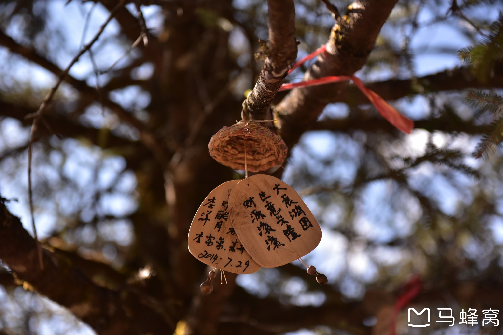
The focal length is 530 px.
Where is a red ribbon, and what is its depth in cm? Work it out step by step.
Location: (368, 92)
Endpoints: (294, 63), (413, 123)
Apparent size = √((413 - 294)² + (123 - 63)²) = 133 px
Real size ≈ 14.0 cm
Depth = focal length × real size / apparent size = 530 × 14.0 / 133 = 55.8 cm
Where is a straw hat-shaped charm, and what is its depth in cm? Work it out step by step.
Location: (254, 145)
Endpoints: (208, 143), (286, 150)
Apparent size = √((286 - 208)² + (150 - 143)²) = 78 px
Real size ≈ 7.4 cm
Depth = focal length × real size / apparent size = 530 × 7.4 / 78 = 50.3 cm
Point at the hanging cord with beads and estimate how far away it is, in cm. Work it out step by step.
Location: (313, 271)
Endpoints: (288, 249), (326, 283)
Apparent size = √((326 - 288)² + (283 - 249)²) = 51 px
Real size ≈ 4.4 cm
Depth = focal length × real size / apparent size = 530 × 4.4 / 51 = 45.7 cm
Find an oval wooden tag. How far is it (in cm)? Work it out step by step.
Location: (218, 234)
Endpoints: (208, 194), (229, 272)
Apparent size = √((229 - 208)² + (272 - 194)²) = 81 px
Real size ≈ 7.2 cm
Depth = focal length × real size / apparent size = 530 × 7.2 / 81 = 47.1 cm
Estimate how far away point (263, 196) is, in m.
0.49
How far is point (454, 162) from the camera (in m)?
0.61
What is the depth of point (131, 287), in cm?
68.3
